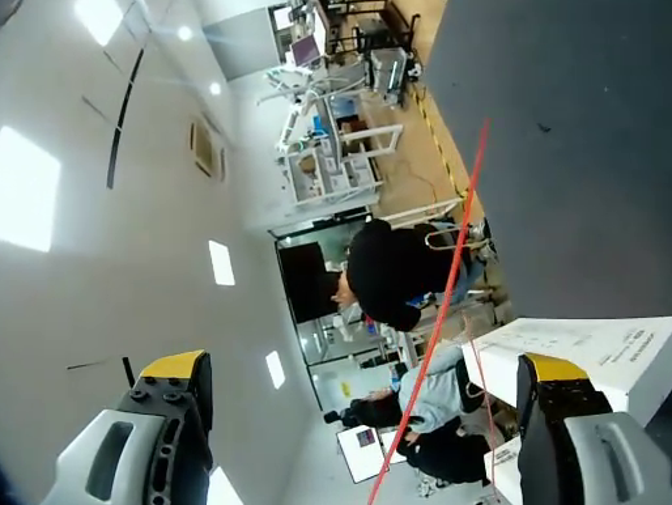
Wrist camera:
what depth is point 473,243 at
I need it in meters.
Approximately 1.49 m
Point 249,272 — depth? I need it in meters.
Approximately 4.66 m
what depth is point 228,56 at
I need it in meters.
Approximately 4.25 m
